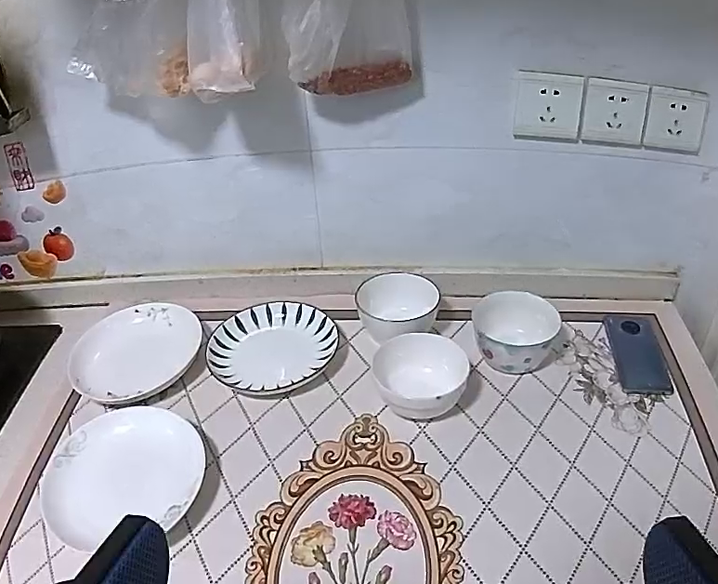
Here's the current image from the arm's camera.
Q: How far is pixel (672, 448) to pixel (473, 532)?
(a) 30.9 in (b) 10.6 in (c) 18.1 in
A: b
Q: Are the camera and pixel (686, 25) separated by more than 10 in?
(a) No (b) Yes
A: b
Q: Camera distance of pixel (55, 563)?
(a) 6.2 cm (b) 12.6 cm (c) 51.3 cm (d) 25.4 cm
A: c
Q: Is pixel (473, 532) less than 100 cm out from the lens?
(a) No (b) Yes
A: b
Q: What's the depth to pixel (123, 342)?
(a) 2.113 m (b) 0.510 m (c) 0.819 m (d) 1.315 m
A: c
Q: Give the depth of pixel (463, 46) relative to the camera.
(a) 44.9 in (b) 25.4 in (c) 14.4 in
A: b
